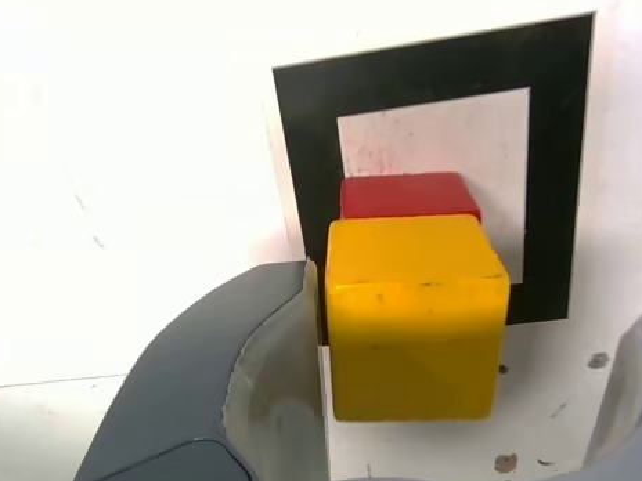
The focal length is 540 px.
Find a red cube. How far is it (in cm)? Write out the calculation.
Pixel: (410, 198)
Edge pixels: (340, 195), (473, 197)
Size in pixels = √((473 - 340)² + (197 - 195)²) = 133 px
Actual size ≈ 4.0 cm
Depth = focal length × actual size / size in pixels = 540 × 4.0 / 133 = 16.2 cm
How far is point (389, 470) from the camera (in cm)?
25.8
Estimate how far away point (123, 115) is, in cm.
18.0
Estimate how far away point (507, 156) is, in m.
0.181
